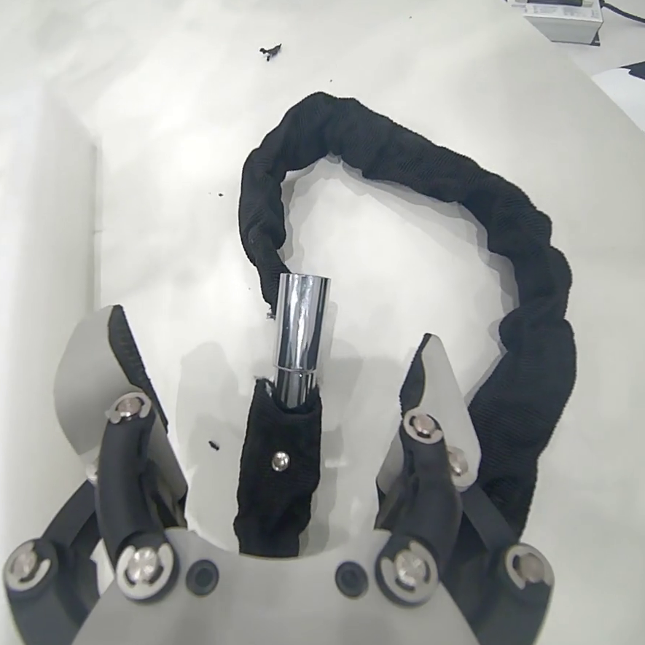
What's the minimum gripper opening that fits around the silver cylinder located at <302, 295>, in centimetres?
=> 1.5
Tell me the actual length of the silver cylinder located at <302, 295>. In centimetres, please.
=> 4.6
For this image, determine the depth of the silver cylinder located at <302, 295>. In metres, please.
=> 0.118
